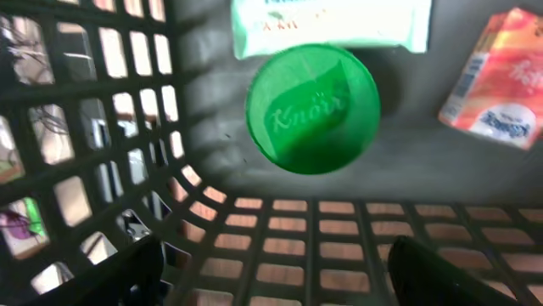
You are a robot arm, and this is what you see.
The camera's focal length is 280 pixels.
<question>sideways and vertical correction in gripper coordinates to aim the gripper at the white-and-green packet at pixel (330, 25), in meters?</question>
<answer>right: 0.037 meters and up: 0.068 meters</answer>
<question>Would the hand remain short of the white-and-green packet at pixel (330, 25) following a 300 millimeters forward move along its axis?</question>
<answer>no</answer>
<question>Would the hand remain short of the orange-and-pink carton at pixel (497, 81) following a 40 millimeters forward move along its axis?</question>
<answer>yes</answer>
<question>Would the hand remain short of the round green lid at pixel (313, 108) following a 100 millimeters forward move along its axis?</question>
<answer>no</answer>
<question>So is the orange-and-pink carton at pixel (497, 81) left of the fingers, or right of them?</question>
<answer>right</answer>
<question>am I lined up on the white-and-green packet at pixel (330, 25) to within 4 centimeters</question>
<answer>no</answer>
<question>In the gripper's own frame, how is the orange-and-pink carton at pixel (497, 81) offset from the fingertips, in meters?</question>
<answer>right: 0.141 meters, up: 0.038 meters and forward: 0.103 meters</answer>
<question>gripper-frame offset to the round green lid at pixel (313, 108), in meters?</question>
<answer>right: 0.020 meters, up: 0.032 meters and forward: 0.061 meters</answer>
